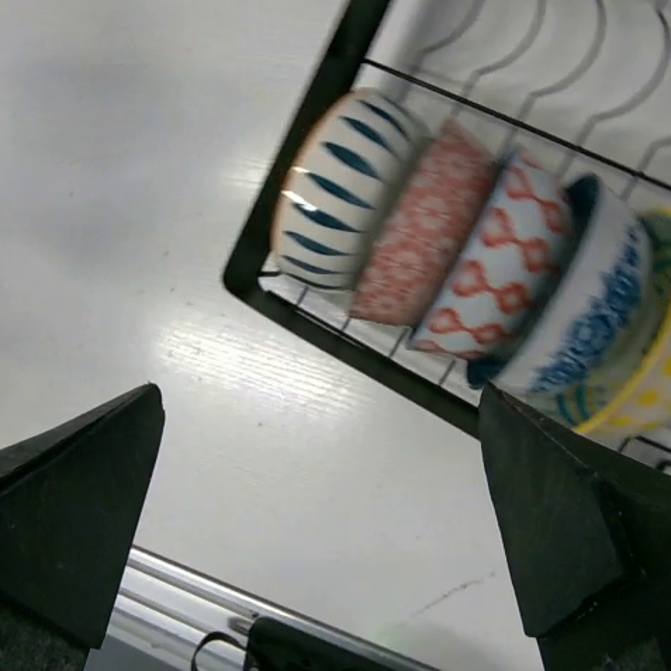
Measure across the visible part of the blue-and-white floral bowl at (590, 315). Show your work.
Actual size ~ 8.8 cm
Edges: (549, 392), (623, 202)
Apparent size = sqrt((623 - 549)**2 + (392 - 202)**2) = 204 px
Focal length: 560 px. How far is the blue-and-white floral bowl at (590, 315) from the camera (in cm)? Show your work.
Depth = focal length * actual size / apparent size = 560 * 8.8 / 204 = 24.2 cm
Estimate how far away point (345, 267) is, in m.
0.27
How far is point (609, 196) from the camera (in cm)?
23.5
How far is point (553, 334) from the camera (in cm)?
22.6
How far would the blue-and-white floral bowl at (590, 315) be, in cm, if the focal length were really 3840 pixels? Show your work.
Depth = focal length * actual size / apparent size = 3840 * 8.8 / 204 = 165.6 cm
